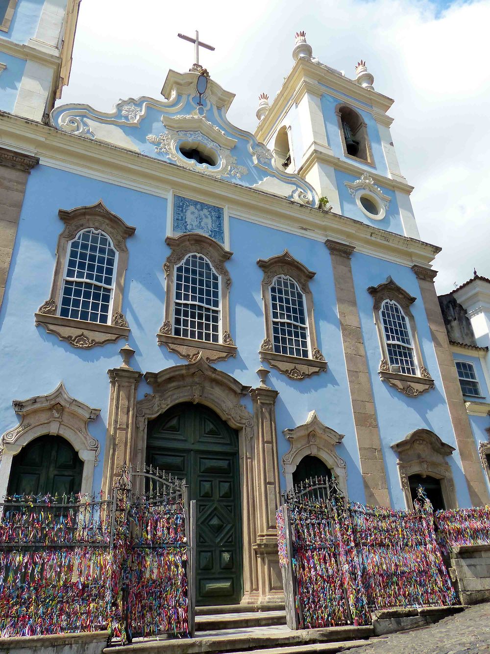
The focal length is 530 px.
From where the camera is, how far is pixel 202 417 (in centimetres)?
1004

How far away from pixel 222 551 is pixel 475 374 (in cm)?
909

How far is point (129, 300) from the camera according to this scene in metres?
10.1

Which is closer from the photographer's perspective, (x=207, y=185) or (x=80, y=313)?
(x=80, y=313)

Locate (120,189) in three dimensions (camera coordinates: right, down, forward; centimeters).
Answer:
(-263, -291, 1128)

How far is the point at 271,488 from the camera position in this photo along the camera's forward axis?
952 centimetres

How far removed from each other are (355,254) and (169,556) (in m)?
9.59

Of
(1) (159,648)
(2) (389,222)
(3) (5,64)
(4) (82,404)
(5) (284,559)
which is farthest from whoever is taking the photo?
(2) (389,222)

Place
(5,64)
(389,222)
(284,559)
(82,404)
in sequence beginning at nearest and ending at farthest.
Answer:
(284,559)
(82,404)
(5,64)
(389,222)

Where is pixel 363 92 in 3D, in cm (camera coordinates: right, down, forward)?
(382, -755, 1722)

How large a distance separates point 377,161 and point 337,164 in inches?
77.5

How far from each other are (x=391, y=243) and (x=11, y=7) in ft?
36.0

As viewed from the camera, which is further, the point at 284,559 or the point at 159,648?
the point at 284,559

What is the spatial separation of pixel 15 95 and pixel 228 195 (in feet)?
16.2

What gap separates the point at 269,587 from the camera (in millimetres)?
8742

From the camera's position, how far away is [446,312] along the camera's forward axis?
618 inches

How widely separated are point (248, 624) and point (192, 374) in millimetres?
4240

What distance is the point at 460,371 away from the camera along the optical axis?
1454cm

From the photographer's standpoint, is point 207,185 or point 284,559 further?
point 207,185

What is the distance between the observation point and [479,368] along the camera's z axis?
1479 centimetres

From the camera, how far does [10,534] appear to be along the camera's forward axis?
223 inches

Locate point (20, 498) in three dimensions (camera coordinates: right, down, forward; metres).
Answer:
(-2.60, 1.98, 6.16)

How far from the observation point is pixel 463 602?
25.7 feet
